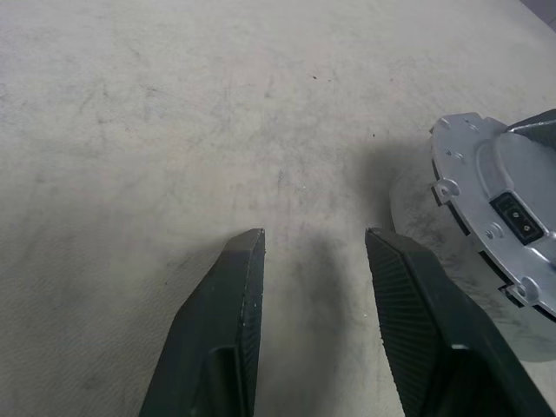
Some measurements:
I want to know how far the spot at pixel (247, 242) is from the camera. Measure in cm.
9.2 centimeters

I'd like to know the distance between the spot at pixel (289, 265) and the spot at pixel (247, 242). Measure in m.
0.015 meters

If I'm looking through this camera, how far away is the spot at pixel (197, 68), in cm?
13.1 centimeters

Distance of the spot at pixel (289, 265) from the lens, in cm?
9.7 centimeters

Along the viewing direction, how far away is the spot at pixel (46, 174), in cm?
8.8 centimeters

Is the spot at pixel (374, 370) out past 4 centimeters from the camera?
Yes

